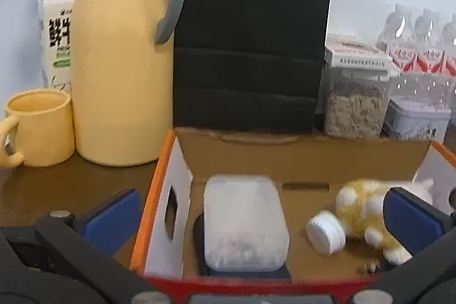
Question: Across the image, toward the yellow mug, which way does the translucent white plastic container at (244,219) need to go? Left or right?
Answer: Left.

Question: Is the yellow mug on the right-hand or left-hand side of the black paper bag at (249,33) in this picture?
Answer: Left.

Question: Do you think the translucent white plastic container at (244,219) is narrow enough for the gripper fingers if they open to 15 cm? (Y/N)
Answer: Y.

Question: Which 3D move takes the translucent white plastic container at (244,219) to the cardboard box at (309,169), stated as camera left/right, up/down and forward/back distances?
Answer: 7.0 cm to the right, 0.9 cm up and 16.4 cm forward.

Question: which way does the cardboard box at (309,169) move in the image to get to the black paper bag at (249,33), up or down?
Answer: Up.

